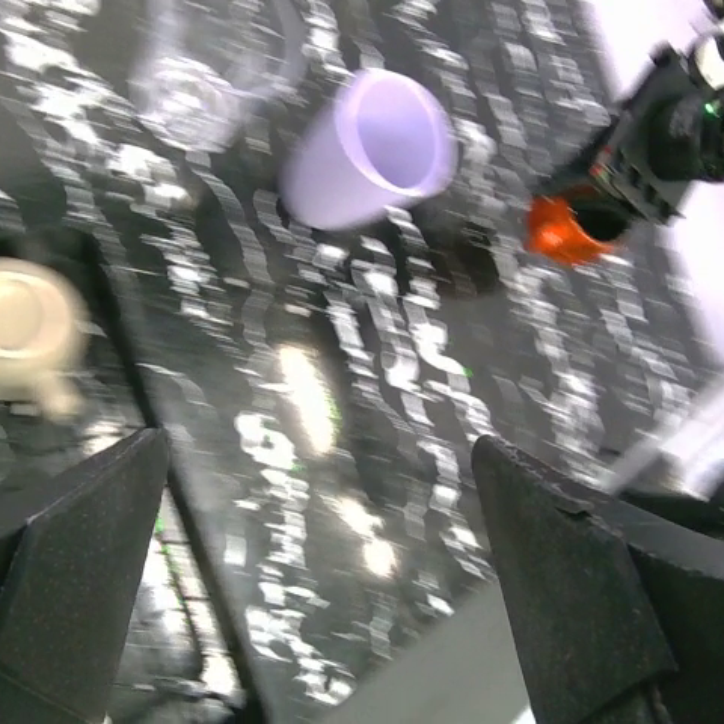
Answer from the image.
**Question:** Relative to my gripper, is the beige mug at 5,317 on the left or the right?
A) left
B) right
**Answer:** A

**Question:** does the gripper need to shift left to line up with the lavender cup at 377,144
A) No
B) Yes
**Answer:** A

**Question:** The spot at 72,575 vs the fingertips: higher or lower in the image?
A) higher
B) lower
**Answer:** B

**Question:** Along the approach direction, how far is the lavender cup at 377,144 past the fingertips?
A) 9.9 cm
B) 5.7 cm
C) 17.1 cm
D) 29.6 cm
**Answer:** D

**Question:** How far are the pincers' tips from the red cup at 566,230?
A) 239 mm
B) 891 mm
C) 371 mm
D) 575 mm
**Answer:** C

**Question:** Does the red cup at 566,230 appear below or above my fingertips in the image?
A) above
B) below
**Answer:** A

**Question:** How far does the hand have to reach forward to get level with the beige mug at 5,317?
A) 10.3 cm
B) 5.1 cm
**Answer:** A

